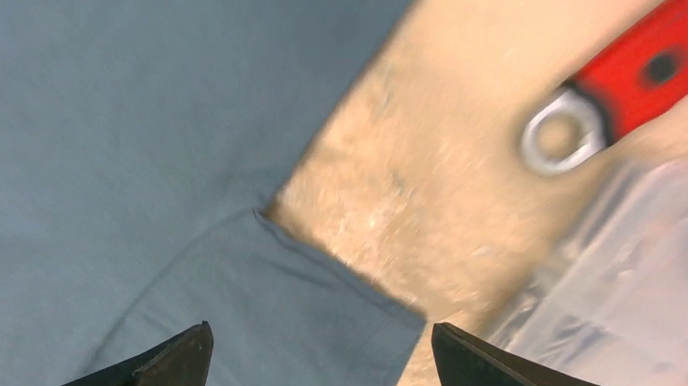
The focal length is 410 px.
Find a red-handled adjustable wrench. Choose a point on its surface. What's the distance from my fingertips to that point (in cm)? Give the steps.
Where the fingertips would meet: at (321, 327), depth ~ 14.6 cm
Red-handled adjustable wrench: at (658, 63), depth ~ 15.0 cm
Ahead = object depth - fingertip depth = 15.0 - 14.6 = 0.4 cm
Right of the fingertips ~ 12.6 cm
Down from the fingertips ~ -9.8 cm
Straight-line distance = sqrt(ahead**2 + right**2 + down**2) = sqrt(0.4**2 + 12.6**2 + (-9.8)**2) = 16.0 cm
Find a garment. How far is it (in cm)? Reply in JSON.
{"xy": [126, 114], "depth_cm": 17.9}
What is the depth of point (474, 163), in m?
0.18
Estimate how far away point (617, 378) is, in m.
0.18
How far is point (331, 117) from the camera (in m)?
0.18
